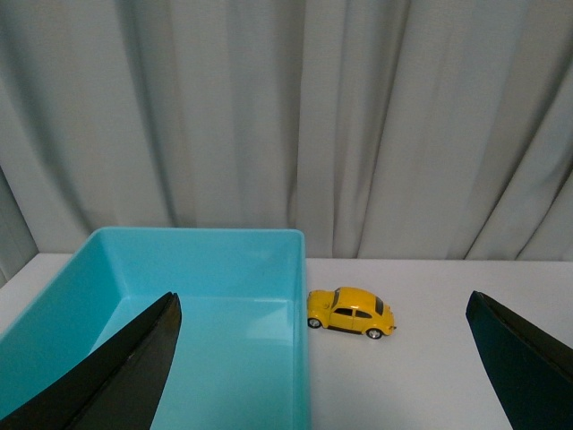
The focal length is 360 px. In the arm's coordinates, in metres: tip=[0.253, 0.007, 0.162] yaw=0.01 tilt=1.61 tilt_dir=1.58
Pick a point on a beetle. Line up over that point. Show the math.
Beetle: at (351, 311)
Going straight down, the gripper lands: below the image
Offset right in the image ≈ 0.070 m
Offset up in the image ≈ 0.225 m
Image right, in the arm's axes = (cos(yaw), sin(yaw)) = (cos(0.01), sin(0.01)) = (1.000, 0.010)
Image up, in the arm's axes = (-sin(yaw), cos(yaw)) = (-0.010, 1.000)
Move = offset right · image right + offset up · image up = 0.070 · (1.000, 0.010) + 0.225 · (-0.010, 1.000) = (0.068, 0.226) m
Target = tip + move = (0.253, 0.007) + (0.068, 0.226) = (0.321, 0.233) m
Distance to move = √(0.068² + 0.226²) = 0.236 m
Lined up already (within 0.02 m)? 0.236 ≥ 0.02, so no
